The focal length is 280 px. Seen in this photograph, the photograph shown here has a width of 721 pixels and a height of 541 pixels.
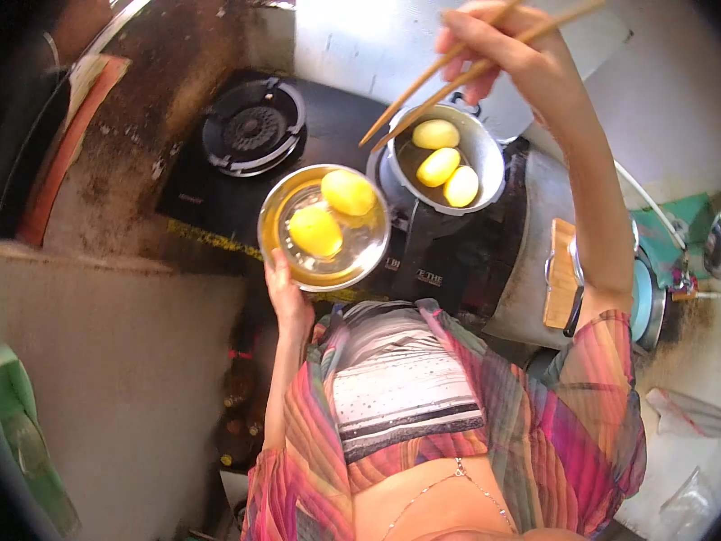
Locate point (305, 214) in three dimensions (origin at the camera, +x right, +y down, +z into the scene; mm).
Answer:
(-75, -77, 370)

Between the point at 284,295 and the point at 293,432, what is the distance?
7.16 inches

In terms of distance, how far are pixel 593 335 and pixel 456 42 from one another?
0.919 feet

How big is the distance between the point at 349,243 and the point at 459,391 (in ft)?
0.951

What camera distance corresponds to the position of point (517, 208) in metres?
0.599

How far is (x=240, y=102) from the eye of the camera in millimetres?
560

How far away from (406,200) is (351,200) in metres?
0.175

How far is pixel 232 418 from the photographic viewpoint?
101.9cm

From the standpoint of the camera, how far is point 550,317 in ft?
1.829

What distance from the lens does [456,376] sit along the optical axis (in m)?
0.221

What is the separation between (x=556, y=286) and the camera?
0.569m

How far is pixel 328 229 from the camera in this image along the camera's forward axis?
0.377 metres

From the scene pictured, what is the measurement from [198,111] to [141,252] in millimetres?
399

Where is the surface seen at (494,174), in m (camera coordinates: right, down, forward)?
(0.250, -0.181, 0.454)

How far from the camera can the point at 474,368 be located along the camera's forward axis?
0.752 feet

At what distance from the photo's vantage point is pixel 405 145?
506 millimetres

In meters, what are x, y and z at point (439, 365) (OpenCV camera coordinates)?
(0.073, 0.088, 0.238)

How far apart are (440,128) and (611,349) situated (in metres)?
0.455

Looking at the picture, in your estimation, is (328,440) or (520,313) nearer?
(328,440)
